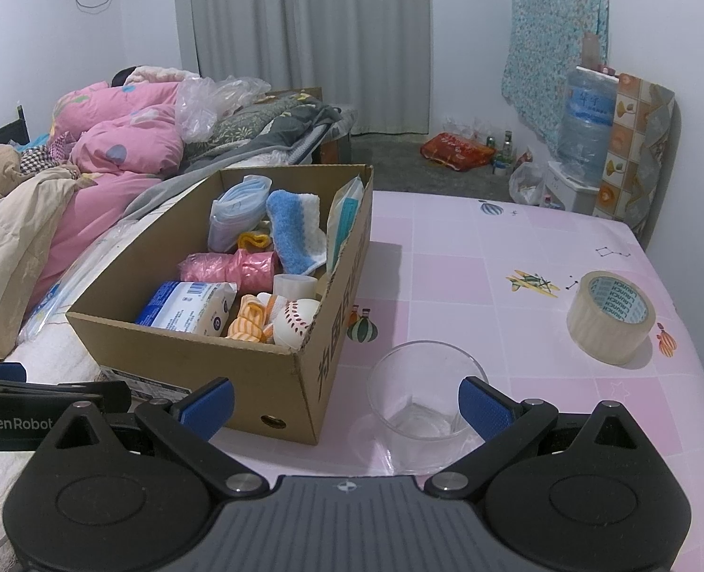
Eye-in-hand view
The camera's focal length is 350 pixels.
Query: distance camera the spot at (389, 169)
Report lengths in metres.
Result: about 2.055 m
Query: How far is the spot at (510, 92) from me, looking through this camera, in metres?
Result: about 2.030 m
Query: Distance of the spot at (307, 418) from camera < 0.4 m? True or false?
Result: true
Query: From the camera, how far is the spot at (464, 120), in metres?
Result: about 2.368 m
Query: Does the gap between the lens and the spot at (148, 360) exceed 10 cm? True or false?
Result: true
